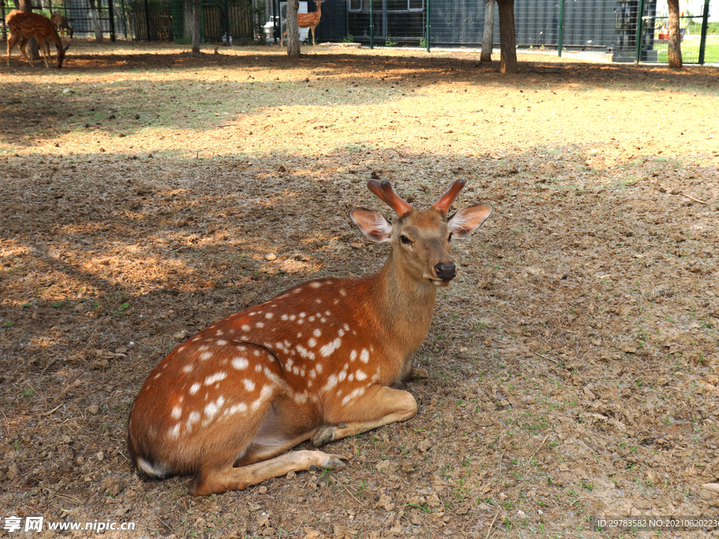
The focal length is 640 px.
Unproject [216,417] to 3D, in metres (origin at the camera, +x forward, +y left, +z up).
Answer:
(2.98, 0.67, -0.69)

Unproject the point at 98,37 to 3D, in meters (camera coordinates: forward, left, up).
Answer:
(23.86, 9.71, 8.63)

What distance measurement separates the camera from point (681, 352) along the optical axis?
13.0 ft

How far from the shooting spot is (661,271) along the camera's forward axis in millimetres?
4813

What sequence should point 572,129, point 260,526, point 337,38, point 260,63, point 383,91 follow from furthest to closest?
point 337,38
point 260,63
point 383,91
point 572,129
point 260,526

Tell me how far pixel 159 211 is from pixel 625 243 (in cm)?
414

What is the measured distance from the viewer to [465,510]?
2.92m

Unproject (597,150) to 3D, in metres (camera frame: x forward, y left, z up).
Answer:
(7.23, -2.72, 1.36)

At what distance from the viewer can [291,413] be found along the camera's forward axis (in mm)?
3230

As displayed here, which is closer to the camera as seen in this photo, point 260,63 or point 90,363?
point 90,363

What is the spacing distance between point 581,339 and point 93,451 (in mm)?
3000

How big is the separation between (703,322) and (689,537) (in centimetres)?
188

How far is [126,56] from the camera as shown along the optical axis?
17085mm

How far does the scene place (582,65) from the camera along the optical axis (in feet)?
51.3

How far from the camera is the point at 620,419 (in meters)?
3.46

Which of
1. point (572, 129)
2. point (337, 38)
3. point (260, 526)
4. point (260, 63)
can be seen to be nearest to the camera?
point (260, 526)

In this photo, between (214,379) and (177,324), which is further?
(177,324)

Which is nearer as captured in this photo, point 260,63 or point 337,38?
point 260,63

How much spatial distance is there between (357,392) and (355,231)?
7.95 feet

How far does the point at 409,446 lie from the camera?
3.30 metres

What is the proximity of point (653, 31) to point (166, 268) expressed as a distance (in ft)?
58.5

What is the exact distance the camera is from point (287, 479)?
3.07 meters

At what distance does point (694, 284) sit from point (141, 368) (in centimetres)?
388
